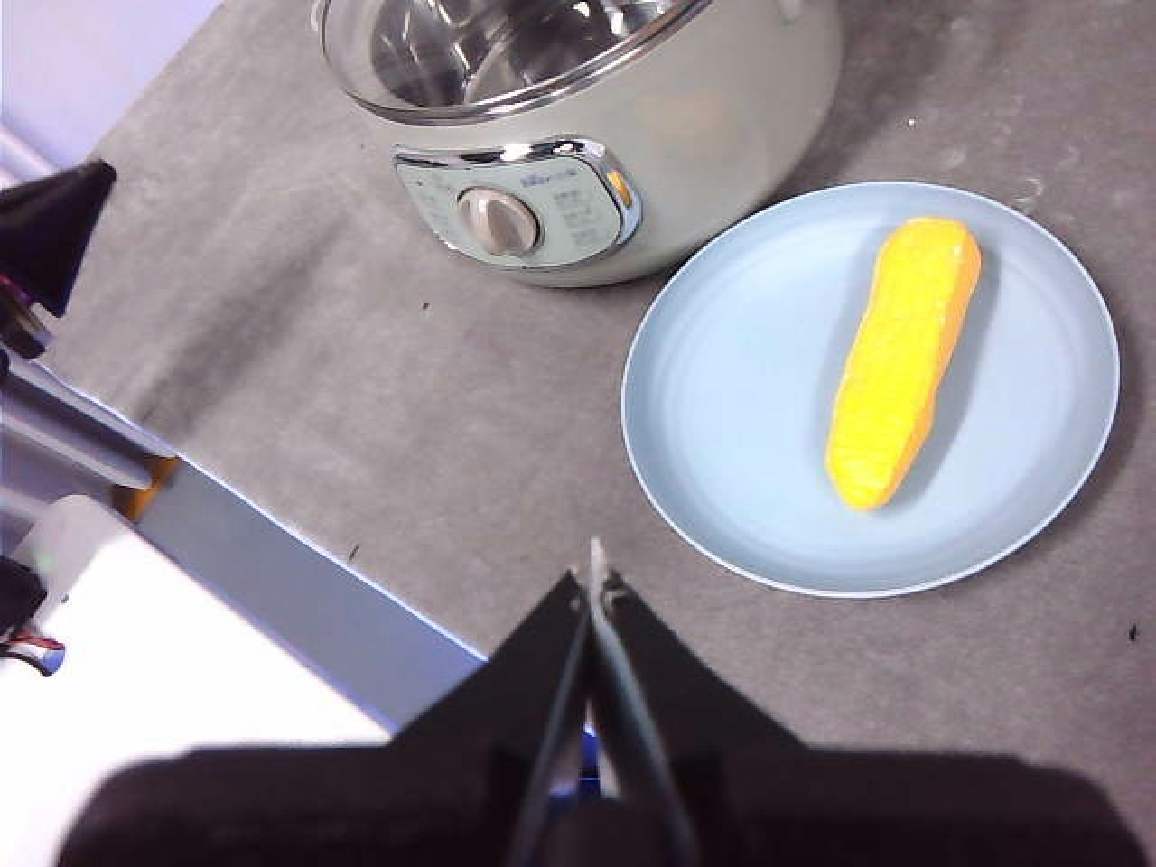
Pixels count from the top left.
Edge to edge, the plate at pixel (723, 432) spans 7.8 in.
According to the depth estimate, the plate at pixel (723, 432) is 14.7 in from the camera.
